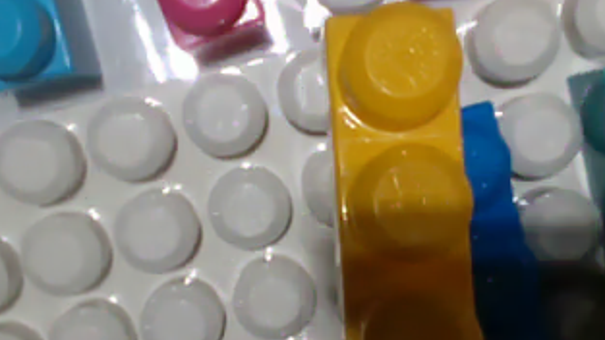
Point x=534, y=10 is at a depth of 24.3 cm.
Seen from the camera, point x=95, y=176 lies at a depth of 25.6 cm.
In the real scene, point x=571, y=213 and point x=540, y=147 are separated by 2.0 cm, point to point.
Point x=151, y=263 is at a depth of 25.0 cm.
From point x=546, y=167 to point x=151, y=263 it is 11.4 cm.
The range from the camera to point x=172, y=217 is 25.0 cm.
Point x=540, y=147 lies at roughly 24.5 cm from the camera.
